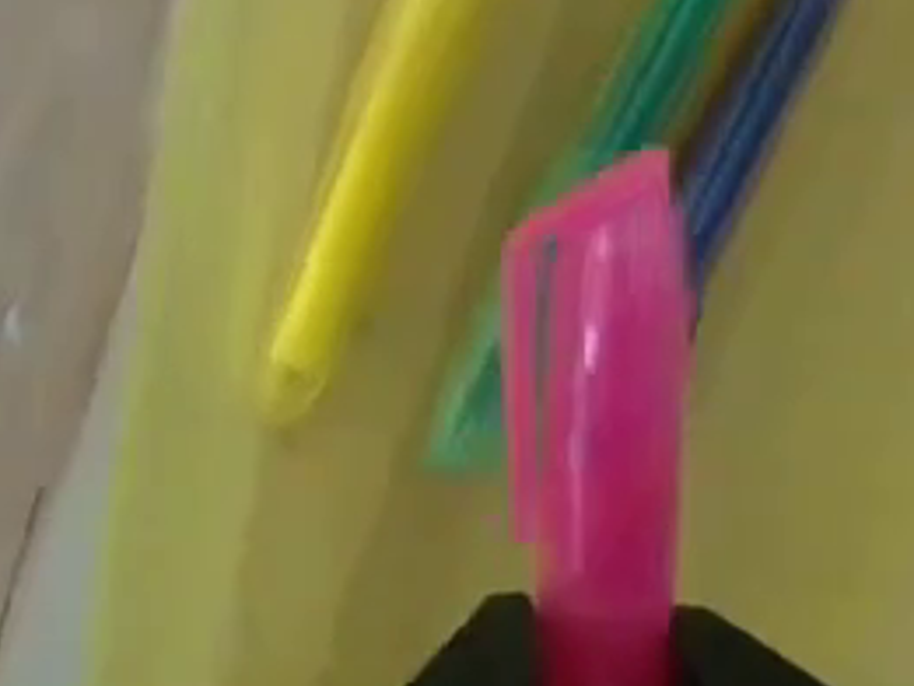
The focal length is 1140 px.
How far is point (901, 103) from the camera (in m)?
0.16
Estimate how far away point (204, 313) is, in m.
0.16
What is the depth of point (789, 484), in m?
0.18
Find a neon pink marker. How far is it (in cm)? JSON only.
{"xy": [600, 481], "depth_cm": 9.8}
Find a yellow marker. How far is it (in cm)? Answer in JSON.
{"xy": [397, 113], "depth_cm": 15.0}
